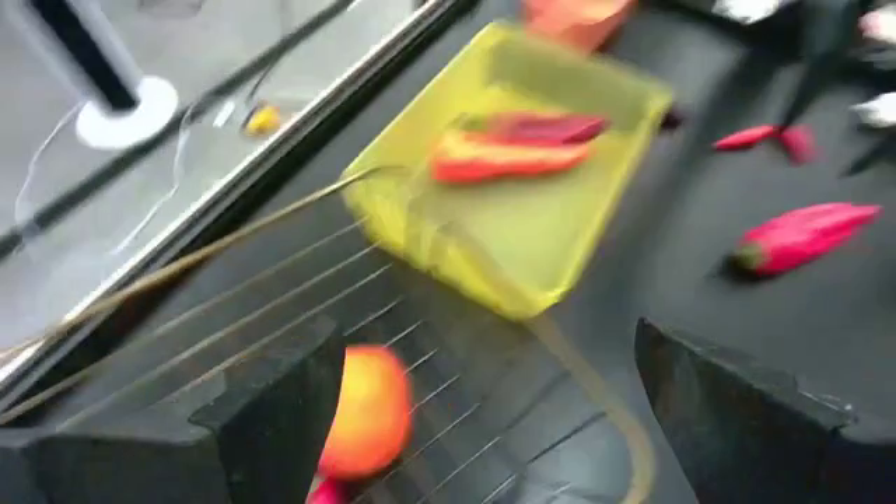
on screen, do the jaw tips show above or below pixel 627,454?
above
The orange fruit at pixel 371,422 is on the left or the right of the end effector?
left
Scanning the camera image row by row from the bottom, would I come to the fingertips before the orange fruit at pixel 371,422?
no
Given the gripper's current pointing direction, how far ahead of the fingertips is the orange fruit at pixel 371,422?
11.4 centimeters
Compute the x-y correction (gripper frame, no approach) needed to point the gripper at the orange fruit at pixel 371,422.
5.6 centimeters left, then 12.2 centimeters down
